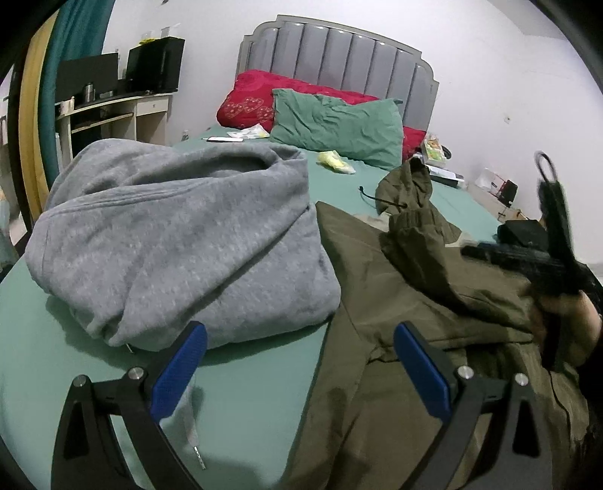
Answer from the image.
[request] What depth does the camera see the point located at (248, 101) at, in millimetres?
[reply] 991 mm
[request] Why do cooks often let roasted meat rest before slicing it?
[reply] Resting helps the meat keep more of its juices when it is cut.
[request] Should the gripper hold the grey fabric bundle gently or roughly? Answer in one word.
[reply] Gently
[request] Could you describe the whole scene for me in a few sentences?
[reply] This is a bedroom with pale walls and a bed covered by a green sheet, with clothes in the foreground and pillows near a padded headboard. A desk with dark electronics stands at the back left, beside a curtain. Another black device is held by a hand at the right edge.
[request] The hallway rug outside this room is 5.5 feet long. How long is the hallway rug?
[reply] 5.5 feet long
[request] what is distance of the grey padded headboard located at (339, 56) to the camera
In millimetres, please.
[reply] 1124 mm
[request] Please compare the green pillow located at (339, 126) and the bed located at (263, 395) and say which is nearer to the camera.
[reply] The bed
[request] Find the real distance, not the image one, between the green pillow located at (339, 126) and the grey padded headboard located at (339, 56). In millimetres, please.
[reply] 811 mm
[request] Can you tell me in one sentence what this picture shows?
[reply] A gripper with blue pads reaches over a bed where a bundled grey garment and an olive-green jacket are lying.
